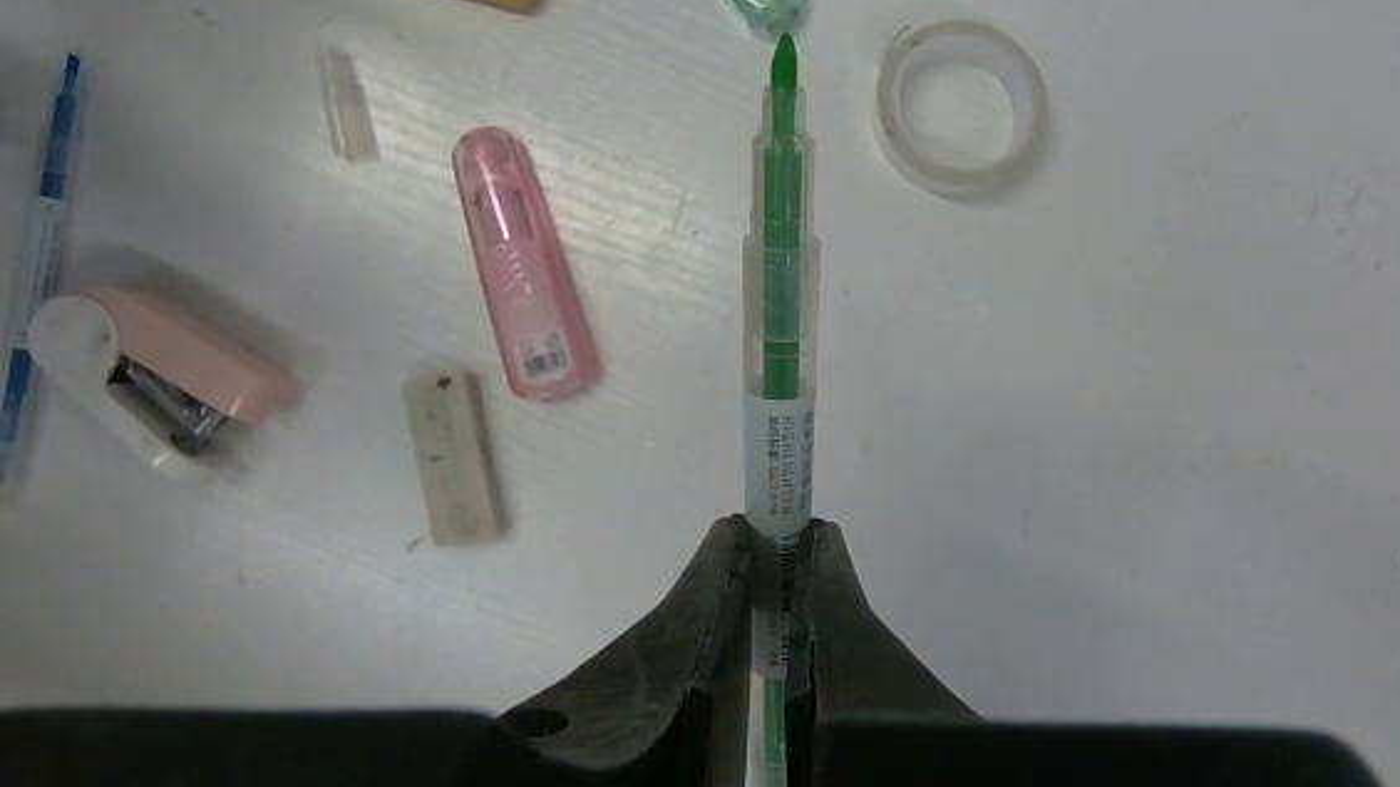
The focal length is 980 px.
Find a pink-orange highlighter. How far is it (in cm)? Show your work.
Position in the image: (532, 299)
Edges: (486, 127), (560, 395)
Apparent size = sqrt((560 - 486)^2 + (395 - 127)^2) = 278 px
Physical size: about 8.5 cm
Depth = focal length * physical size / apparent size = 980 * 8.5 / 278 = 30.0 cm
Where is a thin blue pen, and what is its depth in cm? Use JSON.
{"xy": [53, 204], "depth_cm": 30.0}
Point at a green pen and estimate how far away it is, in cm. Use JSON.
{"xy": [780, 249], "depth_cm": 12.4}
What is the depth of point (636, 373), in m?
0.314
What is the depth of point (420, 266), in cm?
30.9
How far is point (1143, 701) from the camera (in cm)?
32.8
